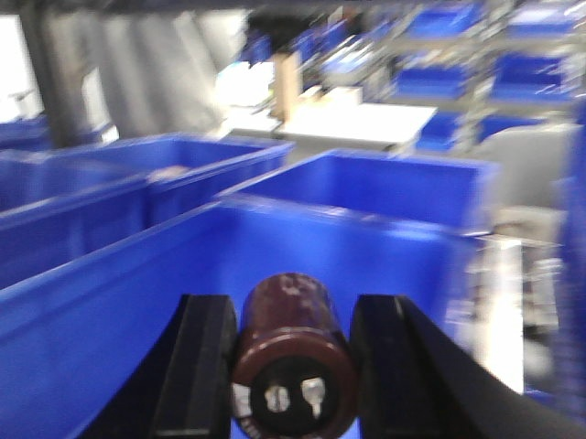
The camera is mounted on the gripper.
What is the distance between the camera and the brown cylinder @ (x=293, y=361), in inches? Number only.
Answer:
4.1
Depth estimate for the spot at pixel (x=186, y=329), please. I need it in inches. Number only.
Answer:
4.0
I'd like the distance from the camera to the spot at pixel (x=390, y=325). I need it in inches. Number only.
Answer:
4.1
